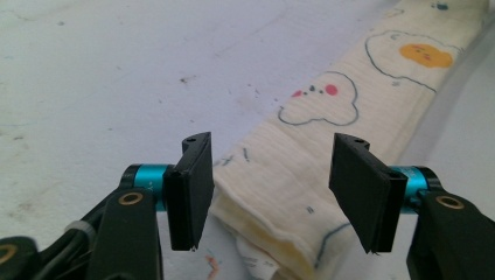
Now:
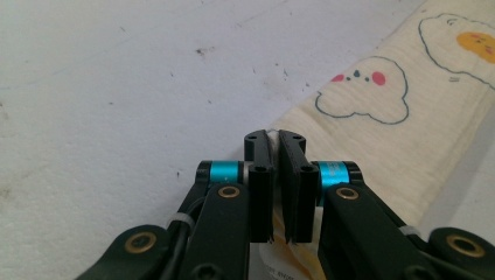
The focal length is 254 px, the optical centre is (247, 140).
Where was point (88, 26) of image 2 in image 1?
[90, 68]
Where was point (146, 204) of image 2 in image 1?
hidden
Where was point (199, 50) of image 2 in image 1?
[182, 79]
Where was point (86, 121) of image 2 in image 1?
[90, 145]
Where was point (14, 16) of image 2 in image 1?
[31, 67]
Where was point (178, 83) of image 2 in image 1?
[165, 108]
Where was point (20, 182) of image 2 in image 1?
[38, 197]
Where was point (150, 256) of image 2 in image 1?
on the gripper
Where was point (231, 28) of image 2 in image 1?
[210, 58]
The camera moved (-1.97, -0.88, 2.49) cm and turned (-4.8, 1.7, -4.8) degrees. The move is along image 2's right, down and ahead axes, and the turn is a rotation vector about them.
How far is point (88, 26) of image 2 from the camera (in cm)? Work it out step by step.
In image 1: (90, 68)
Lens distortion: small
With the camera's turn undone = (90, 68) rotated by (4.8, -1.7, 4.8) degrees = (82, 29)
Shift in x = 82 − 88 = -6 px, too small to triangulate
Depth by eye ≈ 17.3 cm
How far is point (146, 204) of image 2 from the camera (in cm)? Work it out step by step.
In image 1: hidden, so can't triangulate
Depth by eye ≈ 11.4 cm
